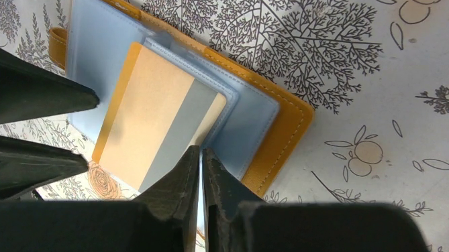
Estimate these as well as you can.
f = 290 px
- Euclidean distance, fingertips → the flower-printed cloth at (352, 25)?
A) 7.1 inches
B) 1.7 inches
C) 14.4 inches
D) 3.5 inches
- D
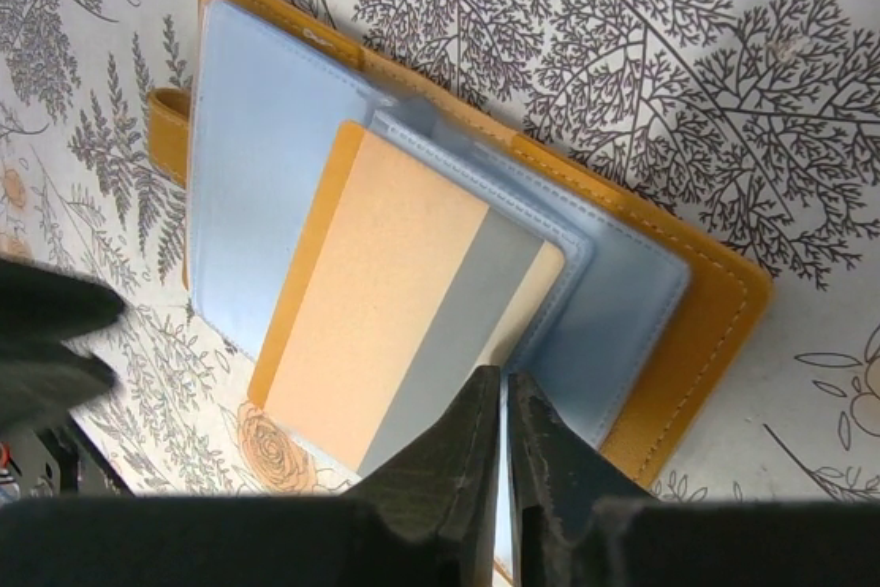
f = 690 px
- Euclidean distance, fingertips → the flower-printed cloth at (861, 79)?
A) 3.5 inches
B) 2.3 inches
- A
